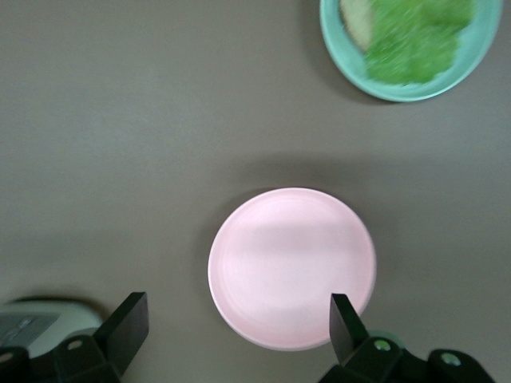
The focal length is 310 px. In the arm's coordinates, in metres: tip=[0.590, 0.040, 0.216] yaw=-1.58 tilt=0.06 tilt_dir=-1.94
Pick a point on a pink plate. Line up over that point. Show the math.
Pink plate: pixel (291, 267)
Where the gripper would land: (239, 227)
Gap right in the image ≈ 0.065 m
Gap up in the image ≈ -0.055 m
Image right, in the arm's axes = (cos(yaw), sin(yaw)) = (cos(-1.58), sin(-1.58)) = (-0.009, -1.000)
Image up, in the arm's axes = (-sin(yaw), cos(yaw)) = (1.000, -0.009)
Move = gap right × image right + gap up × image up = 0.065 × (-0.009, -1.000) + (-0.055) × (1.000, -0.009) = (-0.056, -0.065) m
New position = tip + move = (0.590, 0.040) + (-0.056, -0.065) = (0.534, -0.025) m
Distance to move = √((-0.056)² + (-0.065)²) = 0.086 m
Lined up before moving (within 0.02 m)? 0.086 ≥ 0.02, so no
